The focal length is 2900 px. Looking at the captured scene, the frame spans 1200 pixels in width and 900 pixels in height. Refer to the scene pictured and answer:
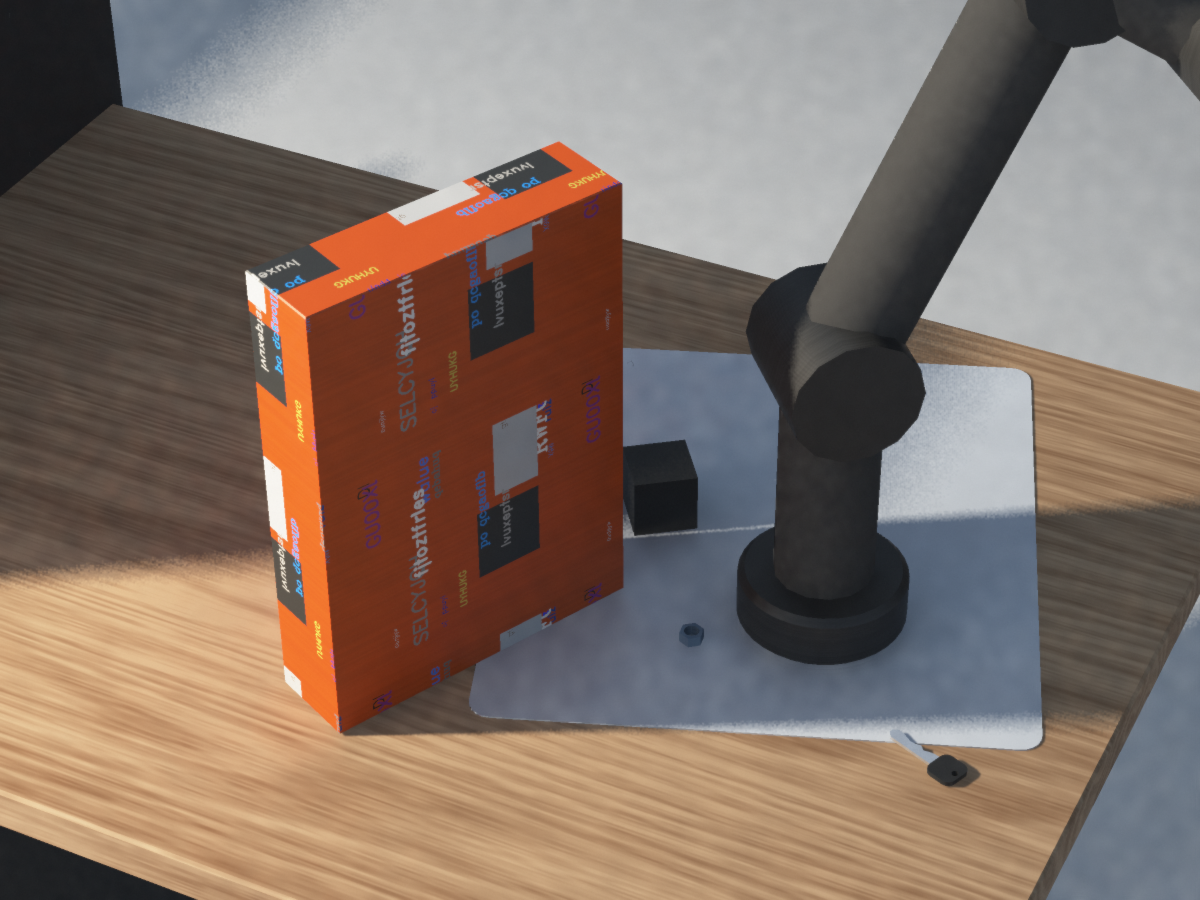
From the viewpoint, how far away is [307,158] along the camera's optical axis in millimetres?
2104

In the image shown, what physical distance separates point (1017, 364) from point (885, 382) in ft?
1.197

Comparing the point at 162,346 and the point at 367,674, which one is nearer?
the point at 367,674

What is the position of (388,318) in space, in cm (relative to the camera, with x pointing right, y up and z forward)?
(-10.8, 6.7, 148.3)

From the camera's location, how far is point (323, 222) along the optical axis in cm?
203.6

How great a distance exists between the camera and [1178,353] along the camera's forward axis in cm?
347.8

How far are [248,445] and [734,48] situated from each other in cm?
234.1

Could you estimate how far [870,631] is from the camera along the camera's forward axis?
1650mm

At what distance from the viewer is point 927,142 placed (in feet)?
4.912

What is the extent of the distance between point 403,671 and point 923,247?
378 mm

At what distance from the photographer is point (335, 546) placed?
1.541 m

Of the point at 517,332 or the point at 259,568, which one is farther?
the point at 259,568

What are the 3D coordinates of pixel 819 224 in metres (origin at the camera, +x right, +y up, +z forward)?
(0.281, 0.289, 3.708)

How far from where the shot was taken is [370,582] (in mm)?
1572

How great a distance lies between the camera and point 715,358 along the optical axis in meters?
1.902

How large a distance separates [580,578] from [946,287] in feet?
6.484

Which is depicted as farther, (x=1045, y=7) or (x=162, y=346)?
(x=162, y=346)
